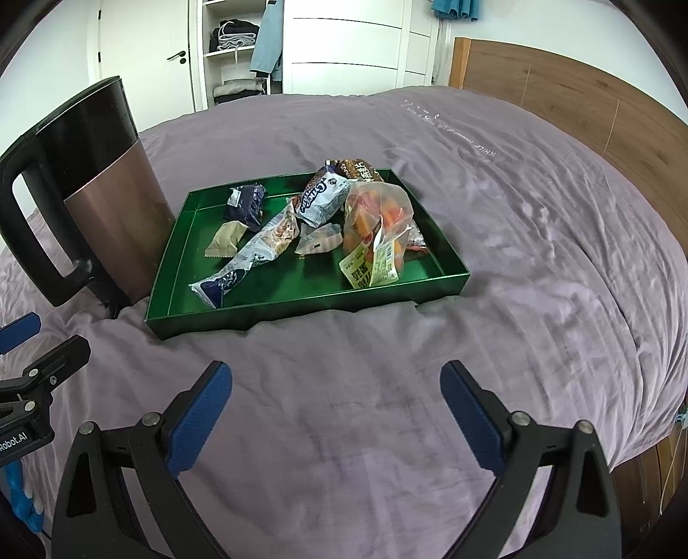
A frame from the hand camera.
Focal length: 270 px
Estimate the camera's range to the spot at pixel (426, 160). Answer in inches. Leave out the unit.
16.0

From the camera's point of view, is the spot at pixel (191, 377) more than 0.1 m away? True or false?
true

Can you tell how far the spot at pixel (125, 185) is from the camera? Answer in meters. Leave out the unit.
0.171

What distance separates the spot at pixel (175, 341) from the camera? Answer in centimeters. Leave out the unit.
18.9

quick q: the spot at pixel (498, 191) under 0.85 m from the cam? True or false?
true

